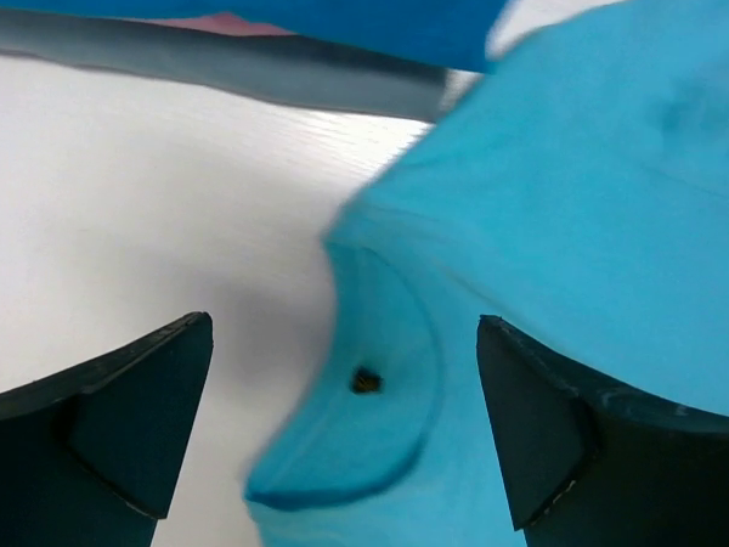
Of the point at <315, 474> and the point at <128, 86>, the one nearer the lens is the point at <128, 86>.
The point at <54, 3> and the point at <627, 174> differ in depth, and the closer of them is the point at <54, 3>.
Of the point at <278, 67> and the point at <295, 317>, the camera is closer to the point at <278, 67>.
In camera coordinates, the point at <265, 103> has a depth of 241mm.
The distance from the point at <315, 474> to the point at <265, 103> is 212mm.
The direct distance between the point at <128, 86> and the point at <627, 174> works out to 260mm.
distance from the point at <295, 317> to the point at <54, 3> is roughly 172mm
